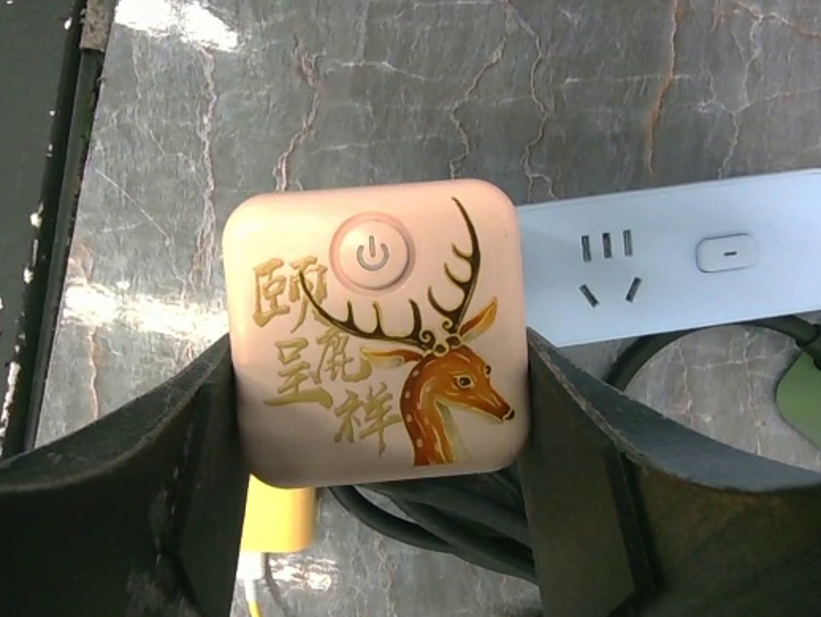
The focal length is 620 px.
L/R of the yellow plug near (279, 514) w.r.t. gripper: left
measured fingertip distance to the white power strip: 4.0 inches
the yellow plug near (279, 514) z-depth: 7.5 inches
